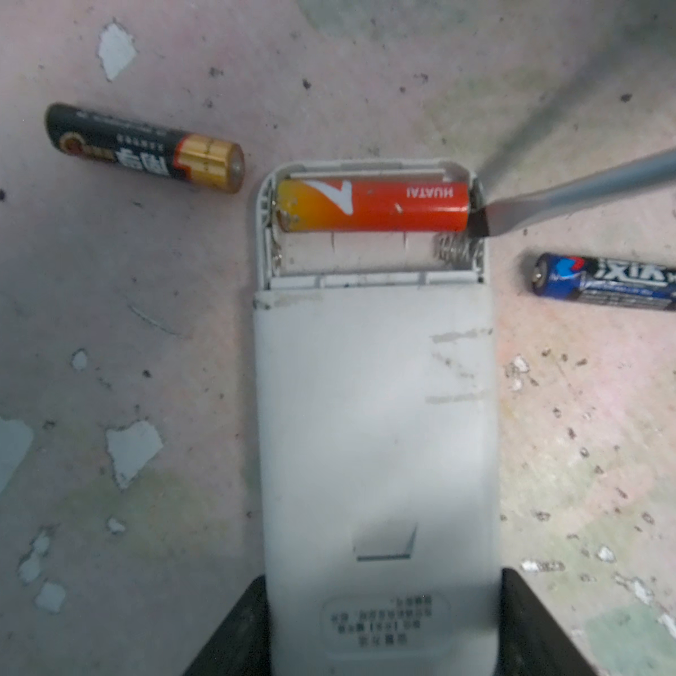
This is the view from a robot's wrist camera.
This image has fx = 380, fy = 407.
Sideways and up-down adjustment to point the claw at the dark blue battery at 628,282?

Slide 5.8 centimetres right and 6.5 centimetres up.

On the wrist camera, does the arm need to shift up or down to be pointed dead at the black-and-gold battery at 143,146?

Move up in the image.

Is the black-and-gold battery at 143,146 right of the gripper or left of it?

Left!

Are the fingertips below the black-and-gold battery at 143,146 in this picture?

Yes.

